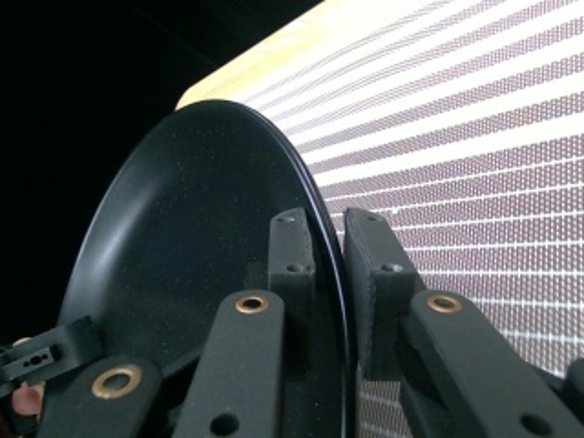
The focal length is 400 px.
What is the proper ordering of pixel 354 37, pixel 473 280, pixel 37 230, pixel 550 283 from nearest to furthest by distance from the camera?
pixel 550 283 < pixel 473 280 < pixel 354 37 < pixel 37 230

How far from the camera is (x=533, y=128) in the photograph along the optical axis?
0.19m

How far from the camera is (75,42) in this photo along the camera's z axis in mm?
1024

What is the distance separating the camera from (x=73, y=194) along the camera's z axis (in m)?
1.03

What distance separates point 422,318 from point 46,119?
3.743 feet

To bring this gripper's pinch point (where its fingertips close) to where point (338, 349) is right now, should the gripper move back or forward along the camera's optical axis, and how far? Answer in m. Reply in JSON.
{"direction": "back", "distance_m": 0.026}

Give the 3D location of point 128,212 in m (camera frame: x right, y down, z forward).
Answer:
(-0.095, -0.004, 0.232)

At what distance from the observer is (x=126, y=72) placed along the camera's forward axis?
3.707ft

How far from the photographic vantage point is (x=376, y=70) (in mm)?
294

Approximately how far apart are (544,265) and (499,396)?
5.45 inches

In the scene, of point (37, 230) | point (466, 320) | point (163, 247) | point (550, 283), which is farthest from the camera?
point (37, 230)

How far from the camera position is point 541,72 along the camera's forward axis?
0.649ft

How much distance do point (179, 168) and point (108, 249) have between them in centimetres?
7.7

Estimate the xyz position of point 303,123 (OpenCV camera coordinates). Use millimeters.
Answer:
(10, -81, 337)

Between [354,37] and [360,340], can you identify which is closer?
[360,340]

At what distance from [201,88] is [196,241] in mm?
432

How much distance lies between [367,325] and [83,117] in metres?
1.16

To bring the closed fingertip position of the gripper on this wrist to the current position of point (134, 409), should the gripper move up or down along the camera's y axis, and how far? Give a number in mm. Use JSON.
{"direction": "down", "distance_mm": 17}

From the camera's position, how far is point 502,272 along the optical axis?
17.3 centimetres

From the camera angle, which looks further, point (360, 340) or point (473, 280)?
point (473, 280)

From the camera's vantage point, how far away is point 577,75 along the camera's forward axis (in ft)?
0.60

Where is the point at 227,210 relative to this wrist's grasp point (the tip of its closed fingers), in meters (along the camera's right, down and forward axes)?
(-0.038, -0.010, 0.062)

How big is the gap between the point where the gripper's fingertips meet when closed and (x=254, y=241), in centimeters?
5.3

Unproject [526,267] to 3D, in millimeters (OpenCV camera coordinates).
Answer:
(100, 21, 167)

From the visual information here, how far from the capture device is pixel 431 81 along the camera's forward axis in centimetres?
24.9

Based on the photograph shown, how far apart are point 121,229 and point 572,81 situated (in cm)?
24.7

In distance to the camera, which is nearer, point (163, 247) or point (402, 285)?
point (402, 285)
